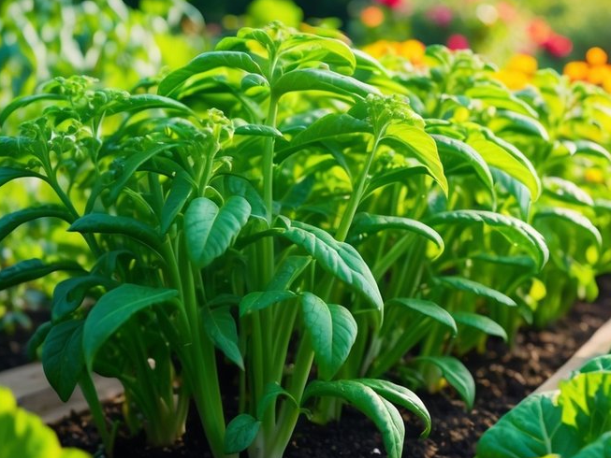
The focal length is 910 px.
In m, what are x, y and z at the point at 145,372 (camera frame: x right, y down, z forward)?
(-0.34, 0.31, 1.97)

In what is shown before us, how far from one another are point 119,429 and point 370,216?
0.93 metres

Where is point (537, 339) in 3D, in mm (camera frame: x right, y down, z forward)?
(798, 380, 3140)

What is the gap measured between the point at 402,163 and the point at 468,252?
50cm

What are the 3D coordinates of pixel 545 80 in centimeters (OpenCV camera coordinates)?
(74, -46, 278)

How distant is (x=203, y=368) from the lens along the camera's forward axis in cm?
182

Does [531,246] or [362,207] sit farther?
[362,207]

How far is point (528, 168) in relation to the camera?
197cm

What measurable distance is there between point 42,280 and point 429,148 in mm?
2042

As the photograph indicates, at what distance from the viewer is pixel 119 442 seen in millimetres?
2211

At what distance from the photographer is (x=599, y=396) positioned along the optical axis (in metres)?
1.53

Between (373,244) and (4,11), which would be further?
(4,11)

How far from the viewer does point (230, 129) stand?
158 cm

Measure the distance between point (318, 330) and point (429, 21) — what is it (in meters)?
8.86

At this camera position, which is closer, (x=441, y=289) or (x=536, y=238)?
(x=536, y=238)

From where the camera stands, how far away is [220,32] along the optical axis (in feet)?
33.9

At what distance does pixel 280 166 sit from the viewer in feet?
6.88

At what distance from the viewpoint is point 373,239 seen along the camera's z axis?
2268mm

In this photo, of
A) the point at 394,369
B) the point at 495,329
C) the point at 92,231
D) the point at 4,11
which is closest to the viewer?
the point at 92,231

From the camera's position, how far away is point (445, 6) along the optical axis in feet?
36.1

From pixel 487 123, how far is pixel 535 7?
1256 cm

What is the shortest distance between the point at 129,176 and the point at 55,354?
40 cm

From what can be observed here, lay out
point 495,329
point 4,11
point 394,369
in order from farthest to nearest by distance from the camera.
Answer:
point 4,11 → point 394,369 → point 495,329
